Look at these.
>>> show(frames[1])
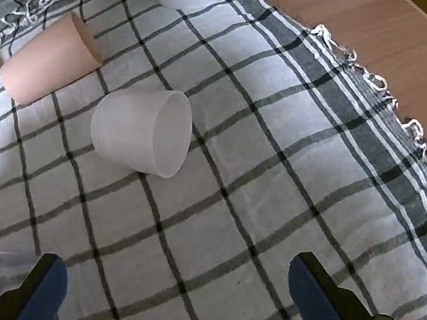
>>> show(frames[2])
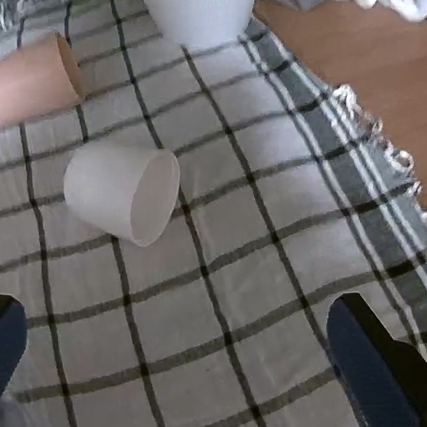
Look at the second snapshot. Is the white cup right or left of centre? Left
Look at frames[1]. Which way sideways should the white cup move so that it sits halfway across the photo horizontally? Right
